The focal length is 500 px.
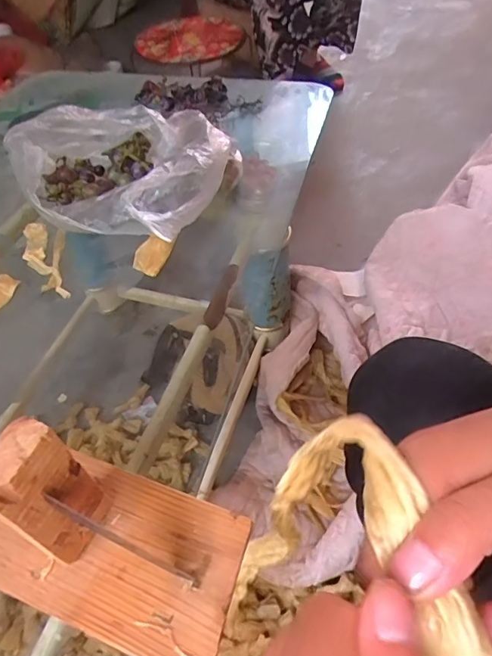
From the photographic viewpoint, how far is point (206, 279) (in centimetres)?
89.5

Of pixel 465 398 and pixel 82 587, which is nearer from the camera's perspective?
pixel 82 587

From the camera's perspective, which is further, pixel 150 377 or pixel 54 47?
pixel 54 47

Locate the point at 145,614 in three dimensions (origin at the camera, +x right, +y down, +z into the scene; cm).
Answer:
(-5.5, 15.7, 27.0)

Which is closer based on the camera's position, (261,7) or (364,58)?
(261,7)

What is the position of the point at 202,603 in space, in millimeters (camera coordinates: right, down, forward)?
(-24, 151, 271)

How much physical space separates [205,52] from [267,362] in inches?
30.55

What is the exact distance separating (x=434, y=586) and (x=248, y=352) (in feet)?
2.150

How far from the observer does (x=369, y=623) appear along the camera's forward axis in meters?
0.147

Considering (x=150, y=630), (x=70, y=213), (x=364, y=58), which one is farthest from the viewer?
(x=364, y=58)

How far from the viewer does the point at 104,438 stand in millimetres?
816

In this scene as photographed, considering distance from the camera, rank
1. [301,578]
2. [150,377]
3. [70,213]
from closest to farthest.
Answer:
[70,213] → [301,578] → [150,377]

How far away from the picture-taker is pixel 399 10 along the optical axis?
6.133 ft

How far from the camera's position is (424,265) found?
0.916m

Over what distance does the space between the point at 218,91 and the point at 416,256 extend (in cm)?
47.3

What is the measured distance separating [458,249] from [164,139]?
0.606m

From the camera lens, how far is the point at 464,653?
0.515 ft

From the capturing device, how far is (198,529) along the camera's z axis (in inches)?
11.66

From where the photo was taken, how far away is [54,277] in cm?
47.9

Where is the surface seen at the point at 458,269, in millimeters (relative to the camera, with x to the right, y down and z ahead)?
(385, -106, 900)

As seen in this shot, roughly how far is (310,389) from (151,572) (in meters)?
0.632

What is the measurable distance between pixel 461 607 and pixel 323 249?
1057mm

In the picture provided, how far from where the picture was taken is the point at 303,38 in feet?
4.190
